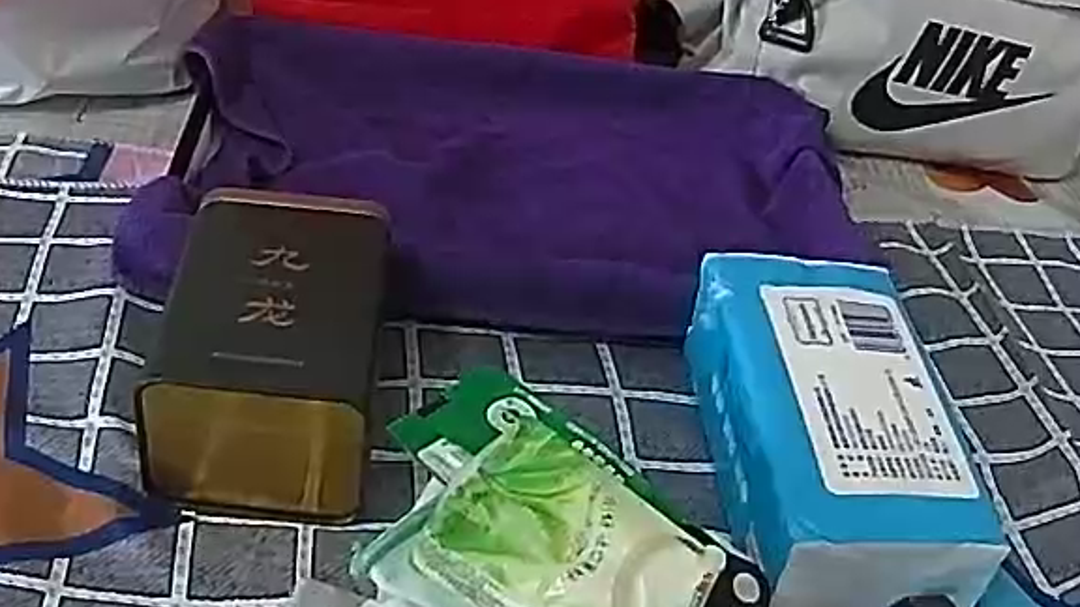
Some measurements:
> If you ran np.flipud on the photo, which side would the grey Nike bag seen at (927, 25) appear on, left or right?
Right.
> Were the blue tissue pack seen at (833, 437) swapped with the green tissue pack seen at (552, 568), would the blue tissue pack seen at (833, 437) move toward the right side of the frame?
No.
